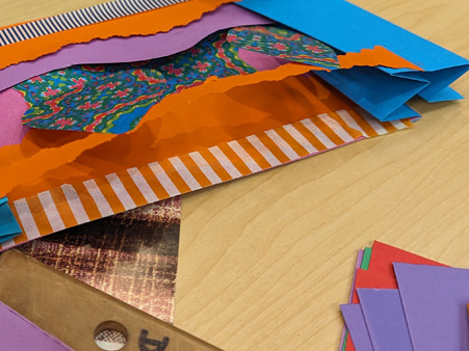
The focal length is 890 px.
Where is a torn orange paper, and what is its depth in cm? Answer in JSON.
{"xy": [153, 134], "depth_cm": 49.0}
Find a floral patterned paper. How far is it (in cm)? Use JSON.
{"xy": [153, 78], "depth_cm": 52.1}
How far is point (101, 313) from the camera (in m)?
0.408
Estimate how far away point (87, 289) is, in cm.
41.7
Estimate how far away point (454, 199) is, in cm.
46.1
